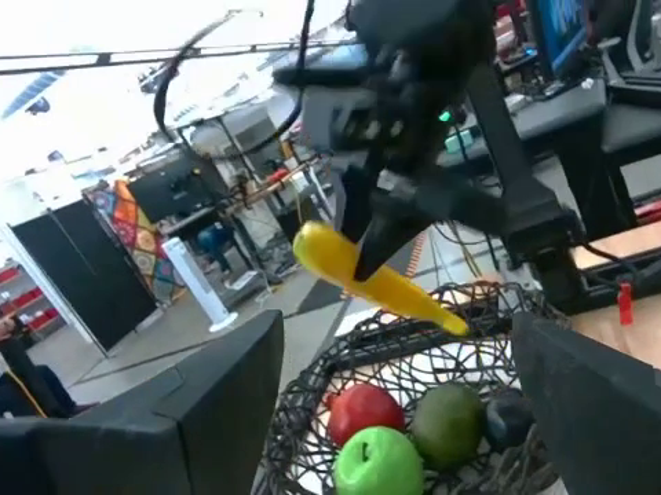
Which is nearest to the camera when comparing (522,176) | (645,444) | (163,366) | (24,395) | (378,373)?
(645,444)

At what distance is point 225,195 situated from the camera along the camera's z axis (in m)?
4.266

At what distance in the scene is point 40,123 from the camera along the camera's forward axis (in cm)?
467.4

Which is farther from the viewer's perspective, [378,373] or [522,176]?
[378,373]

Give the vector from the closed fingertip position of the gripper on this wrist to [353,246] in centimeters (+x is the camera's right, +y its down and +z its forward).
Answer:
(0.0, -2.1, 21.8)

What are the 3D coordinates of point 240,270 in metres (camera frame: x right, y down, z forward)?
(-0.889, 0.227, 4.505)

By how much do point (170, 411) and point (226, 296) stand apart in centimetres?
427.8

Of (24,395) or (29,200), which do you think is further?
(29,200)

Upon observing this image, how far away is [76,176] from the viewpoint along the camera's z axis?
4857mm

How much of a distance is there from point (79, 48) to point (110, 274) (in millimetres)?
2483

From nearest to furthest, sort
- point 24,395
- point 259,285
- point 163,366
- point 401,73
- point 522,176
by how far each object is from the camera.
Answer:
point 401,73 < point 522,176 < point 24,395 < point 163,366 < point 259,285

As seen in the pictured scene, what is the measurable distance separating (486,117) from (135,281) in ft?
17.298

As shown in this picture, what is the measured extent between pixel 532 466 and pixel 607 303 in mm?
284

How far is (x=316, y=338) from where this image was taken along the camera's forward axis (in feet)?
9.391

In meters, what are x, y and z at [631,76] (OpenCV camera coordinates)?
(0.726, -0.414, 1.025)

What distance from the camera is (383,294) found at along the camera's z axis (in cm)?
34.9

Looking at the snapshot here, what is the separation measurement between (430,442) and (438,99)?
29.5 centimetres

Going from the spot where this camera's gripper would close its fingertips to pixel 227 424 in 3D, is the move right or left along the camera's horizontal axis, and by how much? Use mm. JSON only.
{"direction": "left", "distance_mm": 34}

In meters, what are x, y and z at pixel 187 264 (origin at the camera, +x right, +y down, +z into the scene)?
(-1.222, 0.149, 3.928)

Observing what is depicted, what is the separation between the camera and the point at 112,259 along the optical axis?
5074mm

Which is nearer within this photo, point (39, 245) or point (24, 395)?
point (24, 395)

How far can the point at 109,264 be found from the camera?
5.047 metres

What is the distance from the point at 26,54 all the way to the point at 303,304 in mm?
2607

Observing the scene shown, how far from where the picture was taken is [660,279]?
1.594 ft

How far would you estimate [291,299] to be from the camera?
3749mm

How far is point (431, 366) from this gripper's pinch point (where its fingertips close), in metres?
0.484

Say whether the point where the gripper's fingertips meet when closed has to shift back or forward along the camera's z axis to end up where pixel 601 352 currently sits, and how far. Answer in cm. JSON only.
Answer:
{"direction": "back", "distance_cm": 3.1}
